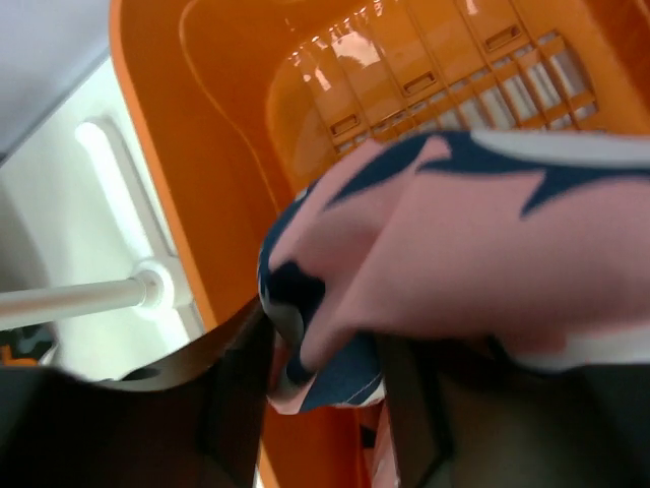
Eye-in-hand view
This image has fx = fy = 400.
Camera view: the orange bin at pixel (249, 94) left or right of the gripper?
left
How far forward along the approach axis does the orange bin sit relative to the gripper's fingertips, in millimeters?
206
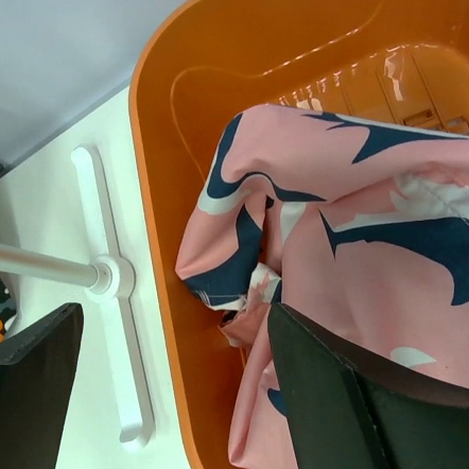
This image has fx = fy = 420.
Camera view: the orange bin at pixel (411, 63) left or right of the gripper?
right
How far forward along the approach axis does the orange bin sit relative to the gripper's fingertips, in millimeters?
294
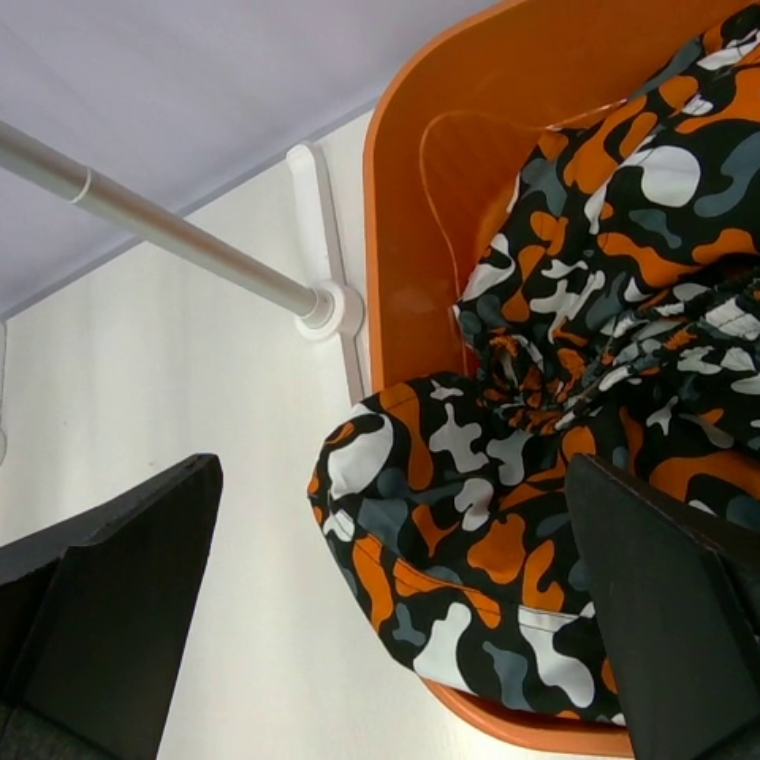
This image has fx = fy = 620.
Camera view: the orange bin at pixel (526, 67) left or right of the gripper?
right
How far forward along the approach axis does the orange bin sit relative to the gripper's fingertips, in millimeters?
335
